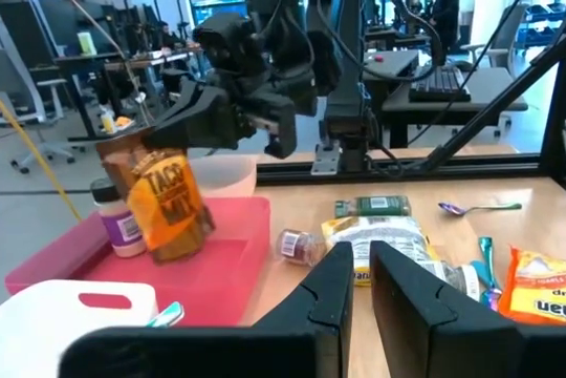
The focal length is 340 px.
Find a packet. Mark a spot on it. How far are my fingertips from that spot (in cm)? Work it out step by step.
Where the fingertips would meet: pixel (357, 251), depth: about 11.0 cm
Packet: pixel (168, 202), depth: about 31.1 cm
Ahead = object depth - fingertip depth = 31.1 - 11.0 = 20.1 cm
Right of the fingertips: about -15.5 cm
Down from the fingertips: about -1.0 cm
Distance = sqrt(ahead^2 + right^2 + down^2) = sqrt(20.1^2 + (-15.5)^2 + (-1.0)^2) = 25.4 cm
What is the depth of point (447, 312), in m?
0.062
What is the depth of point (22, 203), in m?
2.679
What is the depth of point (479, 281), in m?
0.393
